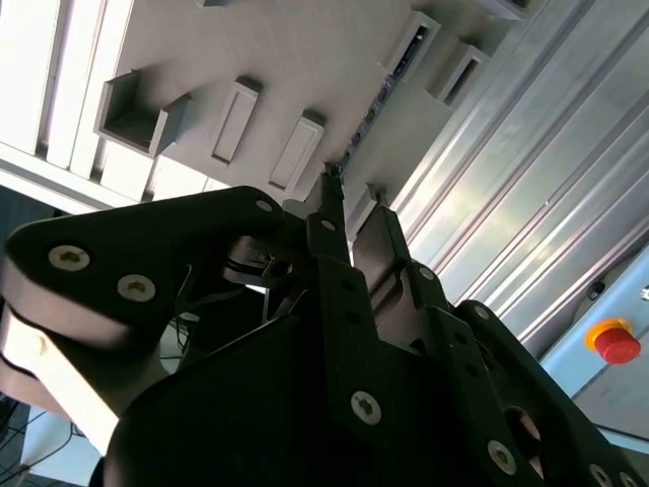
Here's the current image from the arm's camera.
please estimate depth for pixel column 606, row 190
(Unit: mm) 302 millimetres
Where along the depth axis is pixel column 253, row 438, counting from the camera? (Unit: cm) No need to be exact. 6 centimetres
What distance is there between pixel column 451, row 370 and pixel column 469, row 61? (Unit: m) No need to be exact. 0.21 metres
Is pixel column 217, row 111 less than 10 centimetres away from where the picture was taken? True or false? false
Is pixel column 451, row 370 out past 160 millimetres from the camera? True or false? false
